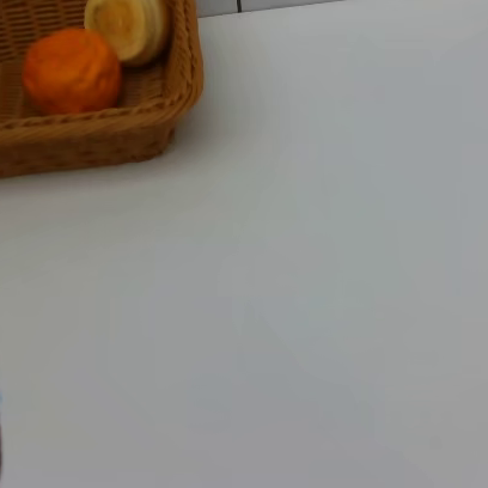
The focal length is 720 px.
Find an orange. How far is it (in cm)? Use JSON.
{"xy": [71, 72], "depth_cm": 52.7}
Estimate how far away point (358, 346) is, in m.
0.42
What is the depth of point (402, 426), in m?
0.39
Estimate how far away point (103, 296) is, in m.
0.46
